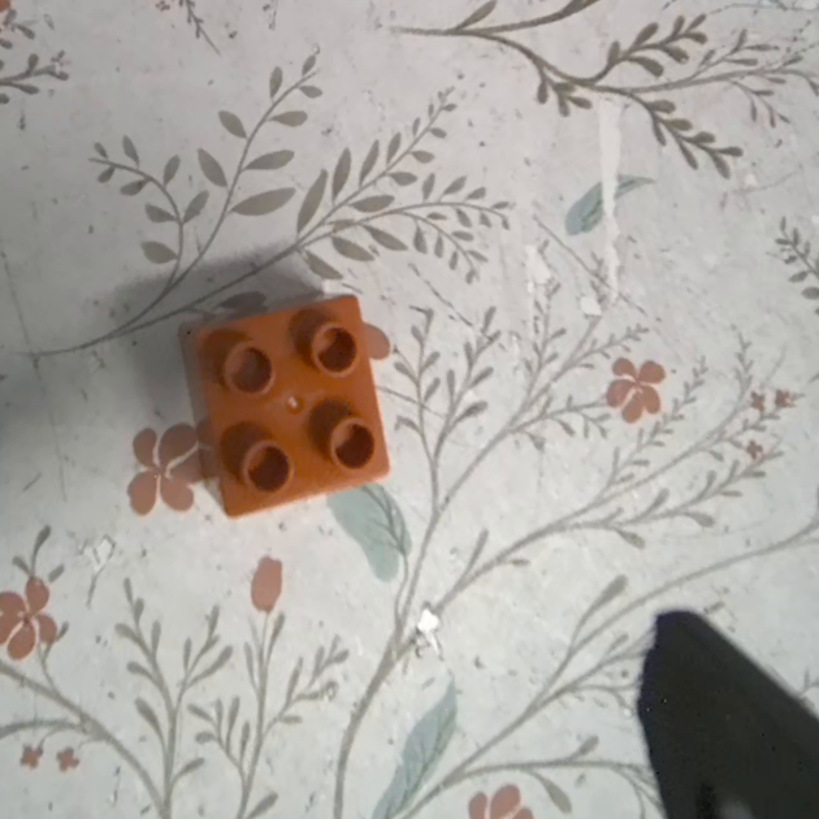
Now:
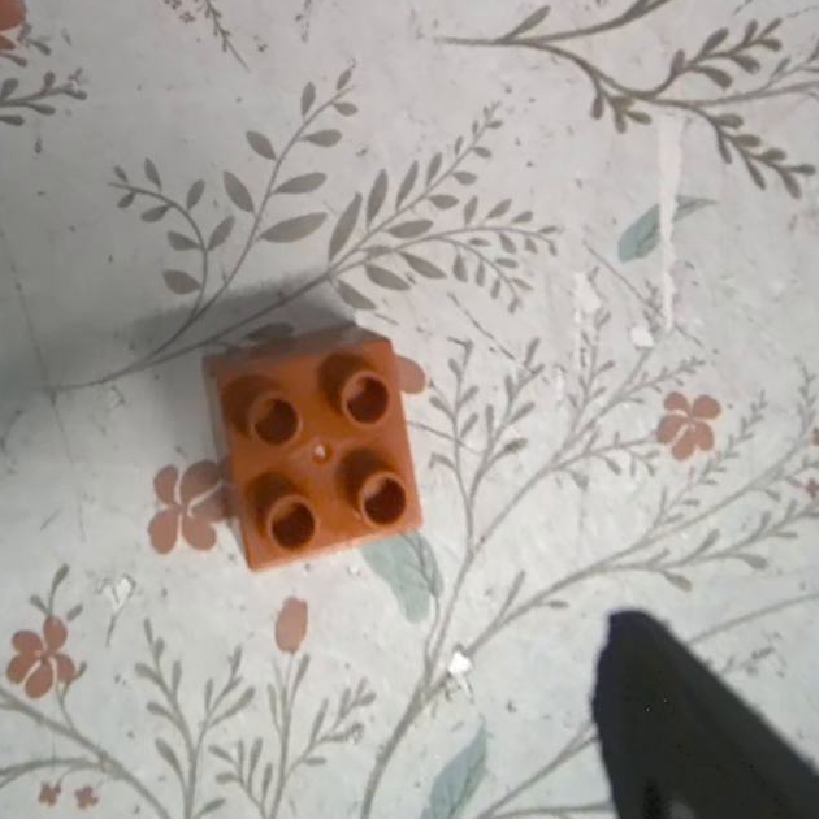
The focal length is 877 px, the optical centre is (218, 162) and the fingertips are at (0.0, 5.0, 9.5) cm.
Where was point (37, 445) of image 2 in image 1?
[19, 408]
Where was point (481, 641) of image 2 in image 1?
[448, 598]
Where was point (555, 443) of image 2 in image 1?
[513, 407]
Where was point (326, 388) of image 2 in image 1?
[298, 340]
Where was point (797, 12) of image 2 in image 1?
[719, 8]
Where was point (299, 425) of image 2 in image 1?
[273, 375]
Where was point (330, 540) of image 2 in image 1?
[303, 488]
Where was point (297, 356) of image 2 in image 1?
[268, 316]
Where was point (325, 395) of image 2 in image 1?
[297, 347]
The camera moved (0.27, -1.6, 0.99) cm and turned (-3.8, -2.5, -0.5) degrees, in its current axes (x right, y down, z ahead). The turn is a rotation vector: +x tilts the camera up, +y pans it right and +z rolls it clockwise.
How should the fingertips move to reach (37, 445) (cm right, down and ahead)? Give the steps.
Match in image 1: (19, 408)
Lens distortion: small
Corrected for the turn = (19, 408) rotated by (3.8, 2.5, 0.5) degrees = (60, 343)
Shift in y = 343 - 445 = -102 px
Pixels from centre = 343 - 162 = 181 px
Depth = (focal length × move down - pixels from centre × move ahead) / shift = (877 × (-1.6) - 181 × 0.99) / (-102) = (-1403.2 - 179.19) / (-102) = -1582.39 / (-102) = 15.5 cm
Right of the camera ≈ -3.2 cm
Down from the camera ≈ 4.7 cm
Offset = (right, down, depth) - fingertips = (-3.2, 4.7, 15.5) - (0.0, 5.0, 9.5) = (-3.2, -0.3, 6.0) cm
If I closed now, would that point be between the fingertips? no
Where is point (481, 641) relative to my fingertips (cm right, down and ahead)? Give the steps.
Match in image 1: (448, 598)
Lens distortion: small
Corrected for the turn = (448, 598) rotated by (3.8, 2.5, 0.5) degrees = (478, 535)
Shift in y = 535 - 641 = -106 px
Pixels from centre = 535 - 162 = 373 px
Depth = (focal length × move down - pixels from centre × move ahead) / shift = (877 × (-1.6) - 373 × 0.99) / (-106) = (-1403.2 - 369.27) / (-106) = -1772.47 / (-106) = 16.7 cm
Right of the camera ≈ 5.0 cm
Down from the camera ≈ 8.6 cm
Offset = (right, down, depth) - fingertips = (5.0, 8.6, 16.7) - (0.0, 5.0, 9.5) = (5.0, 3.6, 7.2) cm
If I closed now, would that point be between the fingertips? no
